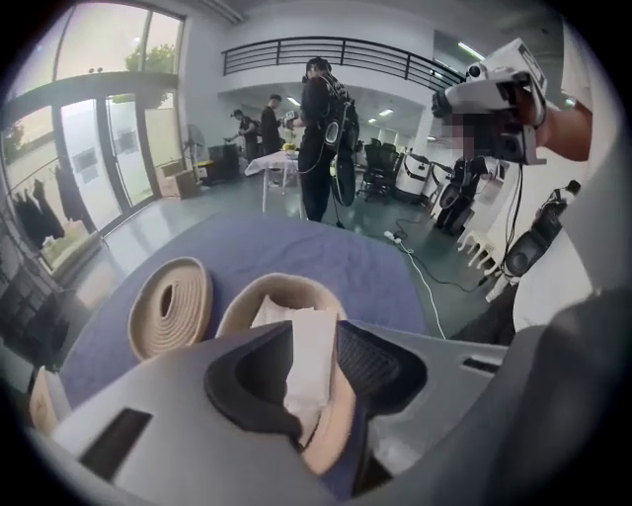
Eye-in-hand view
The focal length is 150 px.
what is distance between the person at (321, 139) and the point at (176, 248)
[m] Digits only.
1.23
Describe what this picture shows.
A gripper's wide-angle view shows two beige, rounded woven-looking items on a blue cloth, with several people and equipment in a large bright room behind.
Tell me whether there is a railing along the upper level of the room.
Yes, a dark railing runs along the upper level.
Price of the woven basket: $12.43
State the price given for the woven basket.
The woven basket is priced at $12.43.
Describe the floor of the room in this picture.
The floor is smooth and grey-green, with a slight shine.
